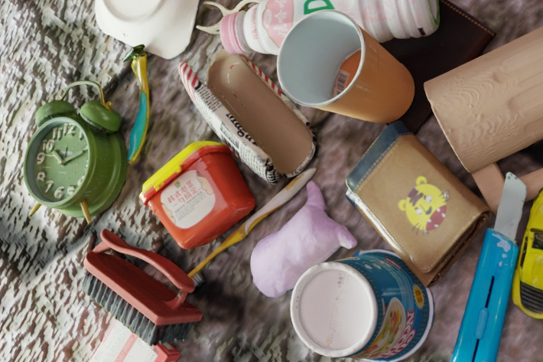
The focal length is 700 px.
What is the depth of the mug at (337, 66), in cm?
59.0
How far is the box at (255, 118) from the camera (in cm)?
68.1
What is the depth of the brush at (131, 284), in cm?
71.0
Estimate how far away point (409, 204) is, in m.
0.574
